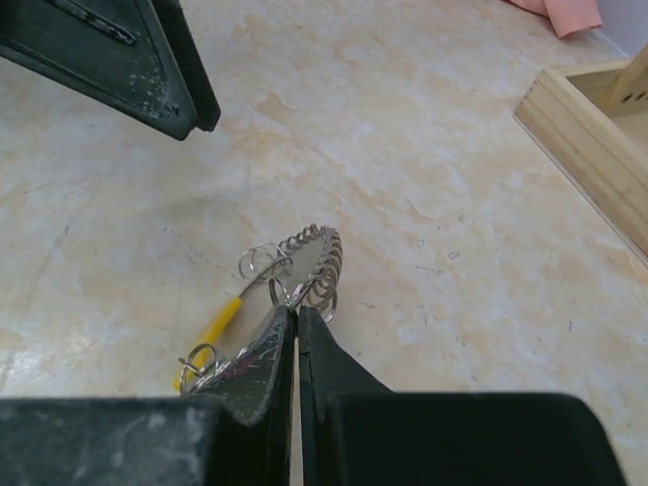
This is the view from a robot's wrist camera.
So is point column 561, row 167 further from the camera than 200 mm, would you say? Yes
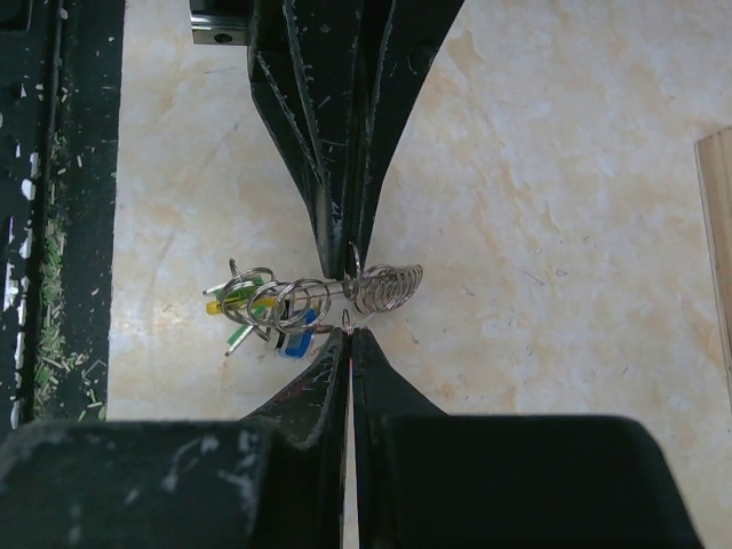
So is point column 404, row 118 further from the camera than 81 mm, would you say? Yes
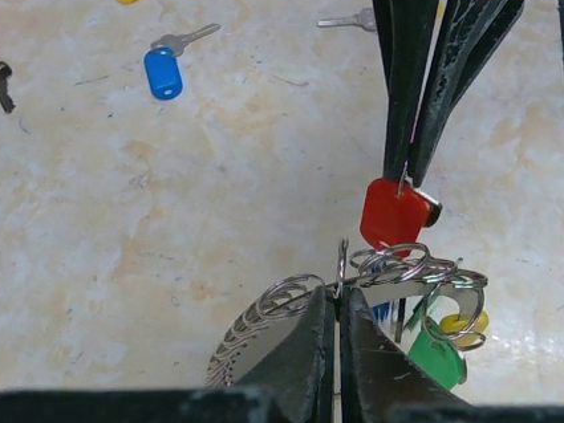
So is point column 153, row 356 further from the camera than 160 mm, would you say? Yes
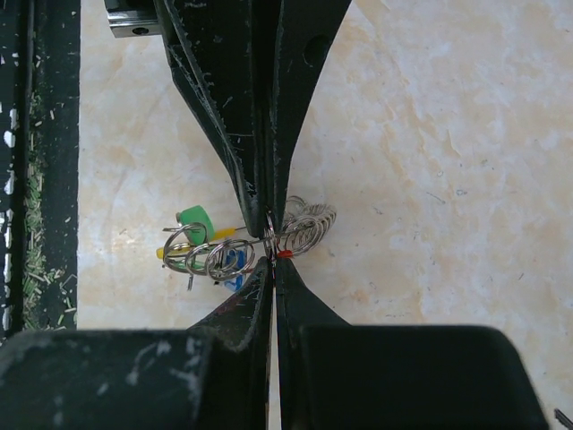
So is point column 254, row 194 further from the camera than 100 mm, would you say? Yes
